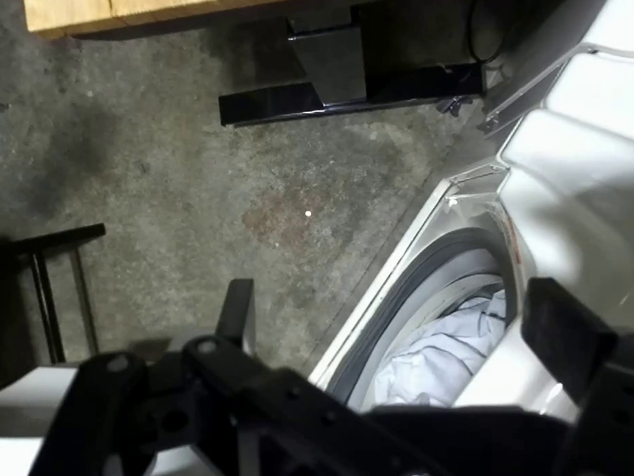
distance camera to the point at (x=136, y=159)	5ft
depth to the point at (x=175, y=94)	5ft
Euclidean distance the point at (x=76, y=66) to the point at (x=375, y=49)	3ft
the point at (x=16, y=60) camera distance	5ft
